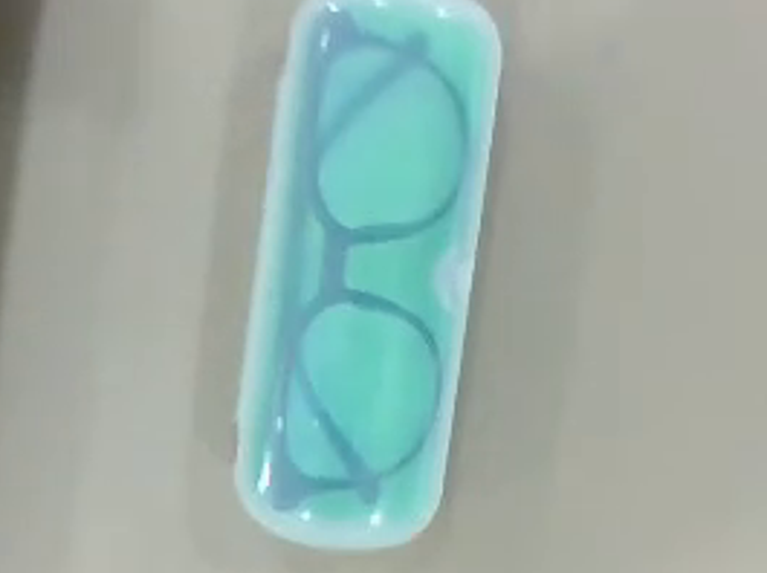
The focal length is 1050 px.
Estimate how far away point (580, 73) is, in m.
0.31
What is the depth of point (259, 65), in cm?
30.4
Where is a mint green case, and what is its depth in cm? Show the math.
Location: (371, 267)
Edge pixels: (258, 249), (470, 278)
Apparent size = sqrt((470 - 258)^2 + (278 - 249)^2) = 214 px
Physical size ≈ 6.2 cm
Depth = focal length * physical size / apparent size = 1050 * 6.2 / 214 = 30.4 cm
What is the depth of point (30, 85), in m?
0.30
